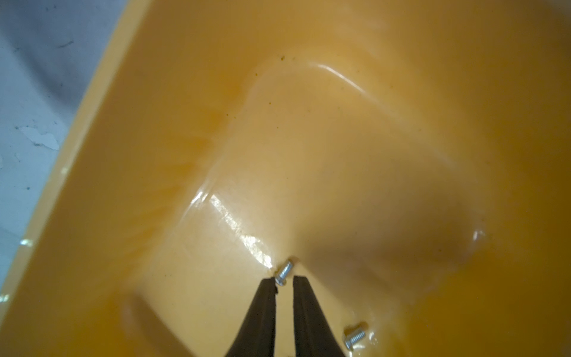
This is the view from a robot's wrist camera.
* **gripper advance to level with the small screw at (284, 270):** 2.4 cm
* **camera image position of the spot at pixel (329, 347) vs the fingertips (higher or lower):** Lower
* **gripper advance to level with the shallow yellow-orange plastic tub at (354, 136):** 4.3 cm
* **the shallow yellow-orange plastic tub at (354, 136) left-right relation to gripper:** Right
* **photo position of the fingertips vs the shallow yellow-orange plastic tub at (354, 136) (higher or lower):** Lower
